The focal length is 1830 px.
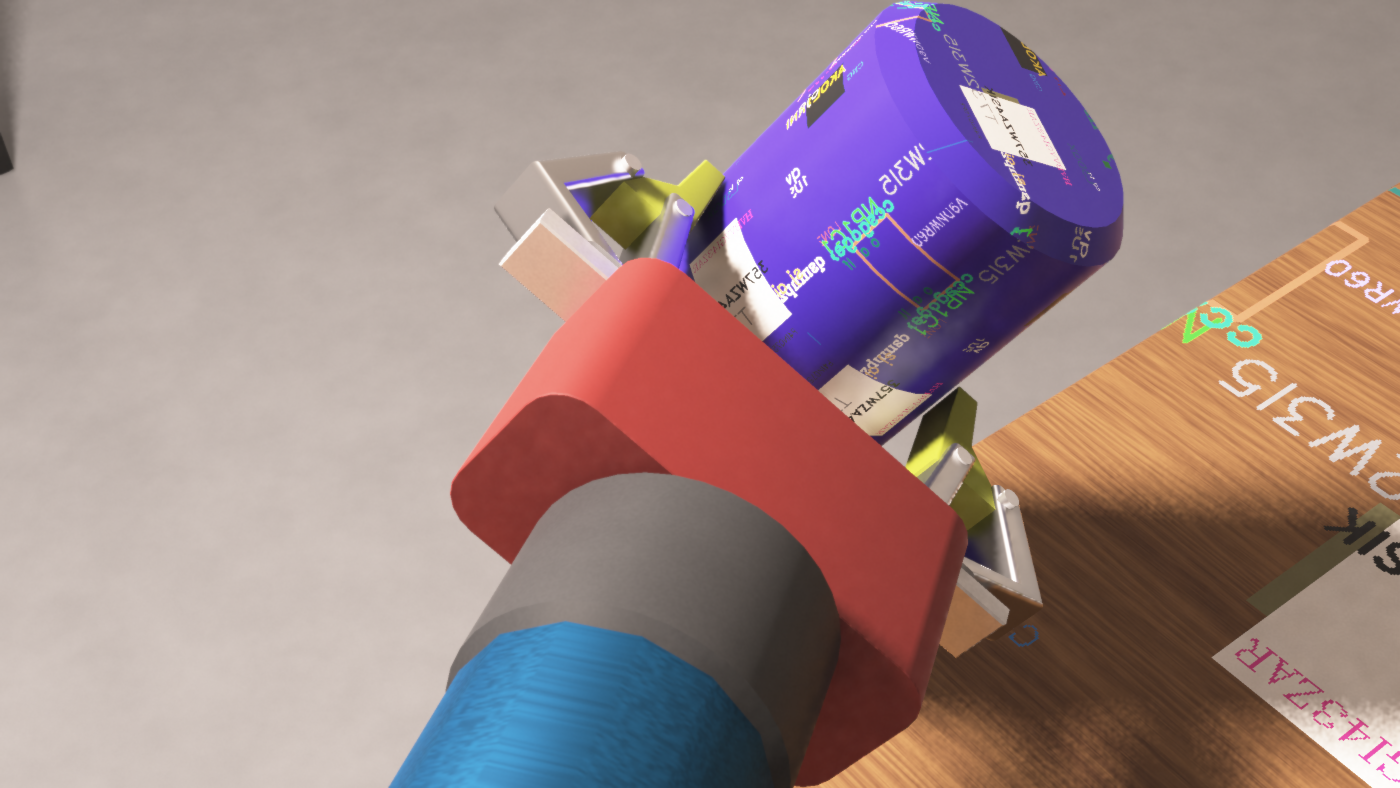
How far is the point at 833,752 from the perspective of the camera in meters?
0.354

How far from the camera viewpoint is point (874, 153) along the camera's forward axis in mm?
388

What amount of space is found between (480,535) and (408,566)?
100.2 centimetres

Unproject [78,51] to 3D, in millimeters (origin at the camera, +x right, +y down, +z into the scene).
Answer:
(-627, -345, 1846)

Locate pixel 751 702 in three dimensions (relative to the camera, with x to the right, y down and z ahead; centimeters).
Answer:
(0.8, 5.0, 29.6)

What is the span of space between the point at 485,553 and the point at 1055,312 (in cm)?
51.3

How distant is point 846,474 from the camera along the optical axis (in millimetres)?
363

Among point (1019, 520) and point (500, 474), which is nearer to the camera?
point (500, 474)

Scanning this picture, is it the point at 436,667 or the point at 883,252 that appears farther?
the point at 436,667

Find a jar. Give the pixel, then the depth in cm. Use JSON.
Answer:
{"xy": [911, 213], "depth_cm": 38.6}

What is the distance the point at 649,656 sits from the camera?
0.290 meters

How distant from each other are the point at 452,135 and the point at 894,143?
137.4 cm

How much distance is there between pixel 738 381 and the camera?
35.8 cm

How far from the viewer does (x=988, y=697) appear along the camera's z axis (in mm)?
491

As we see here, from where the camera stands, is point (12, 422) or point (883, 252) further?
point (12, 422)

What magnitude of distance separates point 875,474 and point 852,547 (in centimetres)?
2.4

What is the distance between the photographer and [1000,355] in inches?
57.91

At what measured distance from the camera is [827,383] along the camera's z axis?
1.363ft
